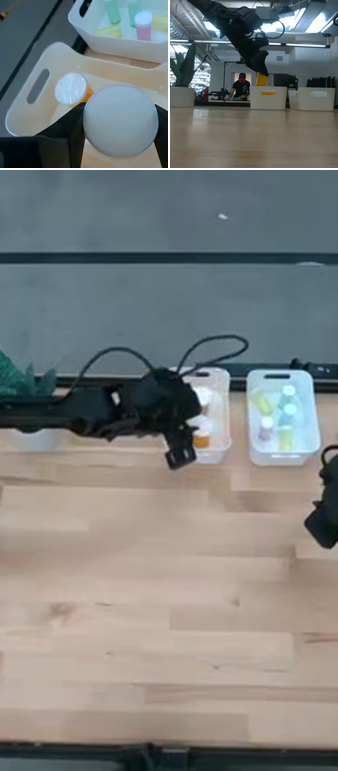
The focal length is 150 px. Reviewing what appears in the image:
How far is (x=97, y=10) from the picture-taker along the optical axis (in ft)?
0.995

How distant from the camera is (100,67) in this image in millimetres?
232

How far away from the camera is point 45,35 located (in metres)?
1.411

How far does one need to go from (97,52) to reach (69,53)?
0.074 m

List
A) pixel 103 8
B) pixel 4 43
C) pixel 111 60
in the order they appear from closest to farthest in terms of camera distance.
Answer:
1. pixel 111 60
2. pixel 103 8
3. pixel 4 43

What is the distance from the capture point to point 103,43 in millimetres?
255

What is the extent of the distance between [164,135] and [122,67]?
0.456 feet

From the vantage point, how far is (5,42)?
1602 millimetres

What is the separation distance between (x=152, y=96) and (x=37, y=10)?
1.740 meters

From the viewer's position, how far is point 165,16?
0.822 feet

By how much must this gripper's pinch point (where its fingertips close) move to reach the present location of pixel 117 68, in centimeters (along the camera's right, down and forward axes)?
(2.2, -4.2, 10.5)

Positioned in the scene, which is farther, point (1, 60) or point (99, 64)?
point (1, 60)

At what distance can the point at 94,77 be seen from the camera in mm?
267

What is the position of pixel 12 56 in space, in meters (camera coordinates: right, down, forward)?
(-0.630, -0.248, 1.461)

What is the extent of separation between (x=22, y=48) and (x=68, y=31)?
451mm

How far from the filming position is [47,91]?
0.246m

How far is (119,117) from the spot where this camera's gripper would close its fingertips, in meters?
0.026

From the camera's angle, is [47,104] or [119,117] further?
[47,104]

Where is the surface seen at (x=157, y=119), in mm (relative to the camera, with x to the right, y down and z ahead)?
(41, 20, 79)

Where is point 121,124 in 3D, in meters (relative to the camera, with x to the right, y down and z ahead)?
(0.021, 0.022, 0.080)

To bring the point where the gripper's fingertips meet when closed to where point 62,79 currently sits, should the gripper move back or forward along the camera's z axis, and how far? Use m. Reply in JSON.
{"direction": "forward", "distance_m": 0.107}

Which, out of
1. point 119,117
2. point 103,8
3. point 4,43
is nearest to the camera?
point 119,117

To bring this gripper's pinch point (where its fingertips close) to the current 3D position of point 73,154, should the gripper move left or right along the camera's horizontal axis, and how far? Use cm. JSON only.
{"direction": "left", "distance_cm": 3.1}

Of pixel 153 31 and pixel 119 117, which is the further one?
pixel 153 31

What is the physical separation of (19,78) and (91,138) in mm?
1314

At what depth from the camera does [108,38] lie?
23.6 cm

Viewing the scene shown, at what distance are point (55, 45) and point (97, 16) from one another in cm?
13.1
